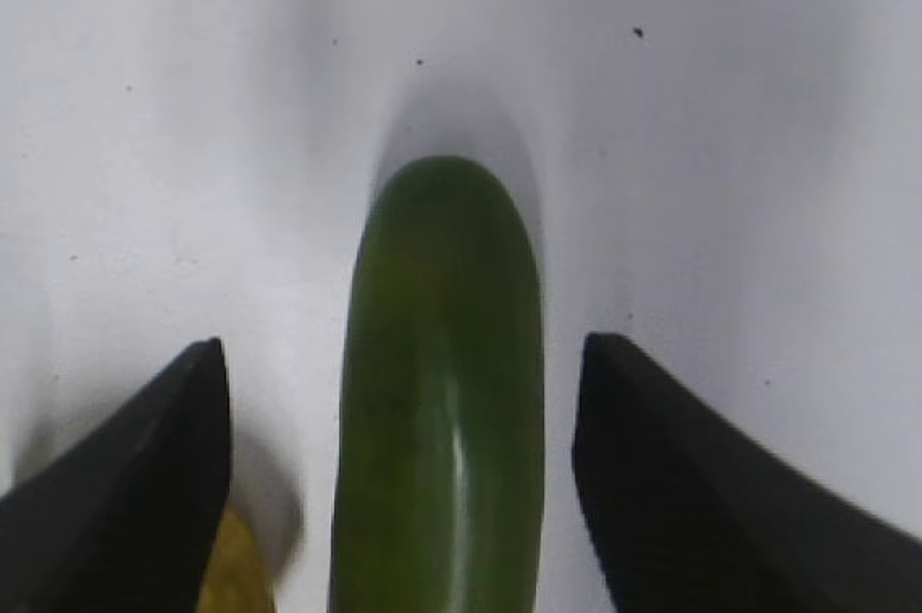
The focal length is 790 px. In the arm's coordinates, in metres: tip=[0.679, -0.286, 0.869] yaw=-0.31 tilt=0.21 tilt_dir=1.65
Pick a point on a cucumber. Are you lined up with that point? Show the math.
Cucumber: pixel (438, 418)
Where the gripper would land: (411, 322)
Error right in the picture: about 0.006 m
Error up in the picture: about -0.018 m
Picture right, in the arm's axes = (cos(yaw), sin(yaw)) = (cos(-0.31), sin(-0.31)) = (0.952, -0.305)
Picture up, in the arm's axes = (-sin(yaw), cos(yaw)) = (0.305, 0.952)
Move = error right * picture right + error up * picture up = 0.006 * (0.952, -0.305) + (-0.018) * (0.305, 0.952) = (0.000, -0.019) m
Target = tip + move = (0.679, -0.286) + (0.000, -0.019) = (0.679, -0.305) m
Distance to move = sqrt(0.000^2 + (-0.019)^2) = 0.019 m
Lined up (within 0.02 m)? 0.019 < 0.02, so yes
